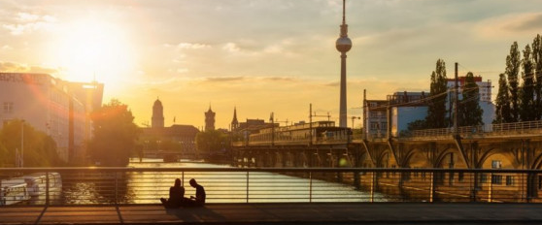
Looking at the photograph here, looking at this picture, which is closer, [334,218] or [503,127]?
[334,218]

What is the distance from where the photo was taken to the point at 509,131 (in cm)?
6703

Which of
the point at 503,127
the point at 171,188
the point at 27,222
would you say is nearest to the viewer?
the point at 27,222

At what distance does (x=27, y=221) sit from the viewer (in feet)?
59.7

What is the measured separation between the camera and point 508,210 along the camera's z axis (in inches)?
906

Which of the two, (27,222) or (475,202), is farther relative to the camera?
(475,202)

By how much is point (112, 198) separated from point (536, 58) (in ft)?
177

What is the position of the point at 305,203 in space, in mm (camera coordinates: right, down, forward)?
(1241, 3275, 23112)

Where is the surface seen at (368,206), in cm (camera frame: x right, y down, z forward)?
(351, 337, 2314)

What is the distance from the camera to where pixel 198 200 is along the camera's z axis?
21.9 meters

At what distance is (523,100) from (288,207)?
193 feet

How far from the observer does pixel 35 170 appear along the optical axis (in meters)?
20.6

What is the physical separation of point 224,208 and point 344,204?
4668 mm

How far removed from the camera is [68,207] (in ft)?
69.5

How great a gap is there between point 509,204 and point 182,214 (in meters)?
13.0

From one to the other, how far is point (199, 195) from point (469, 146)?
6395cm

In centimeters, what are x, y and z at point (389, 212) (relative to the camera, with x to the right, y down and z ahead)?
(392, 335, 2141)

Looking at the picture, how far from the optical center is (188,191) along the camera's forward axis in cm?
5577

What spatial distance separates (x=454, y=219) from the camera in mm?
20423

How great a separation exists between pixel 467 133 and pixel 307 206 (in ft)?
193

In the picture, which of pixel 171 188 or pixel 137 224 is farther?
pixel 171 188

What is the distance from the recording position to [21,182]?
5918 centimetres

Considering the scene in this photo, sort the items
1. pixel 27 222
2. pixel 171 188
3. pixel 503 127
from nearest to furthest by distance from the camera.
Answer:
pixel 27 222 < pixel 171 188 < pixel 503 127
